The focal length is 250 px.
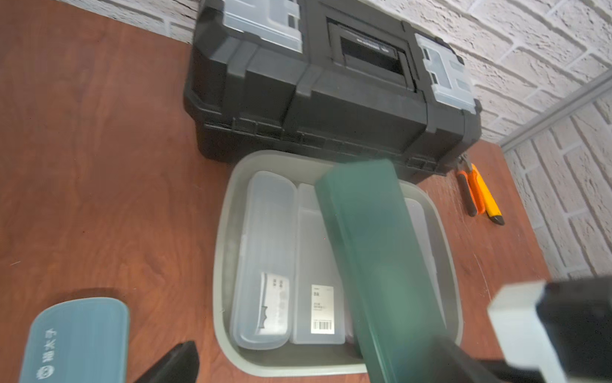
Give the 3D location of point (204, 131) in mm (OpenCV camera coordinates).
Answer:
(-123, -68, 316)

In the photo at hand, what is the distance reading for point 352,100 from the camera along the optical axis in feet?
0.972

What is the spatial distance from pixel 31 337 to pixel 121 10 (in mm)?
453

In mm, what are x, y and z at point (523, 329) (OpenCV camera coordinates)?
(109, 64, 116)

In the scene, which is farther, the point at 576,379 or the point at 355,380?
the point at 355,380

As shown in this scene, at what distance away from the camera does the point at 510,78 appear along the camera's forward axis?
22.49 inches

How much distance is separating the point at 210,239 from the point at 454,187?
1.739 ft

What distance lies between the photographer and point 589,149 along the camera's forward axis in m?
0.580

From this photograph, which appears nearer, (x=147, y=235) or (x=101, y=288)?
(x=101, y=288)

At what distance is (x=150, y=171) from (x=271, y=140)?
0.174 m

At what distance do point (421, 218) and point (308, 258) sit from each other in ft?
0.709

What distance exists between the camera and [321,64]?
28.0 centimetres

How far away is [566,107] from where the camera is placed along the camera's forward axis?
2.034ft

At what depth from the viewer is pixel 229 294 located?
0.281m

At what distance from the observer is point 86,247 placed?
291mm

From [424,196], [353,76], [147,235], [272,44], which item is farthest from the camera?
[424,196]

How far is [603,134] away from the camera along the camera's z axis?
1.845 feet

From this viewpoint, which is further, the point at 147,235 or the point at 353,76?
the point at 147,235

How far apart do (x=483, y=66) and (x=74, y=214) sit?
29.75 inches

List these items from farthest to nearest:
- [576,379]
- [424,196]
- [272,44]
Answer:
[424,196], [272,44], [576,379]

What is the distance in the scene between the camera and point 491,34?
0.485 metres

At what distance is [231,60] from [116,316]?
269 millimetres

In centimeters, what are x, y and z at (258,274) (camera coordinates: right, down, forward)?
(-5.9, 9.7, 31.0)
